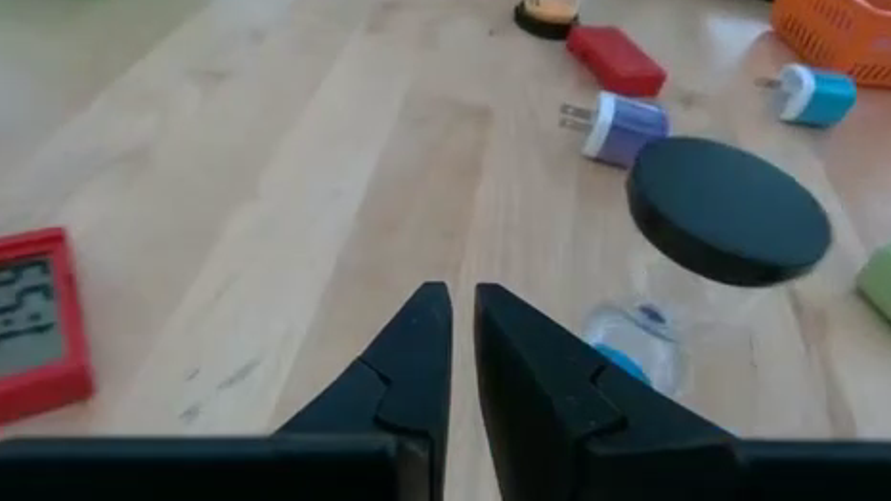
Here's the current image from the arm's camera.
<question>In this image, is the red digital clock less than 0.25 metres from the tips of the fingers?
Options: No | Yes</question>
<answer>Yes</answer>
<question>In this image, is the black cap near (727,215) less than 0.03 metres from the tips of the fingers?
Options: Yes | No</question>
<answer>No</answer>
